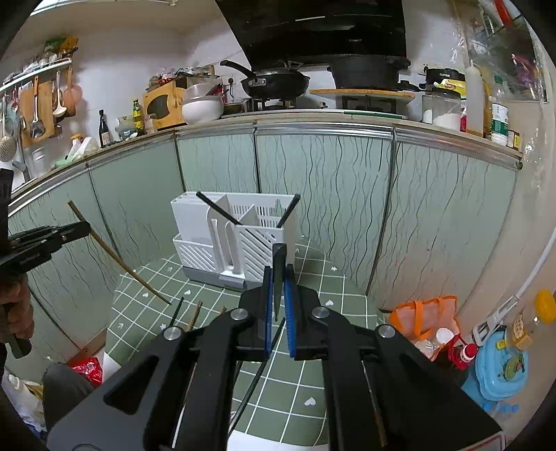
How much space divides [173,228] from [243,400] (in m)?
0.928

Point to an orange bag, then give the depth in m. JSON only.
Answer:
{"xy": [423, 312], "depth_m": 0.496}

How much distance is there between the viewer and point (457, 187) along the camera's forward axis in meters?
0.429

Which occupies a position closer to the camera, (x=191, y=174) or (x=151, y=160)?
(x=151, y=160)

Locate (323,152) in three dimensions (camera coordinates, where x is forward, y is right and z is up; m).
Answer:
(0.607, 0.141, 0.209)

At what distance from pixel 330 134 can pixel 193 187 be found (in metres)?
0.676

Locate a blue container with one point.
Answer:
(500, 364)

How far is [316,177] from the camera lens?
2.152ft

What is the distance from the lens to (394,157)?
498mm

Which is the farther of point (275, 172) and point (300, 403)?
point (275, 172)

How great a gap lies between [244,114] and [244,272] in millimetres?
650

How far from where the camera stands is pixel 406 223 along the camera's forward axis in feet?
1.820

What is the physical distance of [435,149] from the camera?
1.392 feet

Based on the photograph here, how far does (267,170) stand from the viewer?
0.731 meters

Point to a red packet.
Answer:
(87, 369)

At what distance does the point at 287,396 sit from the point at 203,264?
29.6cm

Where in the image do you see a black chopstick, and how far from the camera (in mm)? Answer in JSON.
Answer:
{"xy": [278, 267], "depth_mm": 116}

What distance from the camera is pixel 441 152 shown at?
0.417 m

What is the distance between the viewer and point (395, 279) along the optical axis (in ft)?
2.134

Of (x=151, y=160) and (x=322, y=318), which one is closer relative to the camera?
(x=322, y=318)

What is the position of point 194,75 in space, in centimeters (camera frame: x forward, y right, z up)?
(94.2, -46.5, 83.2)
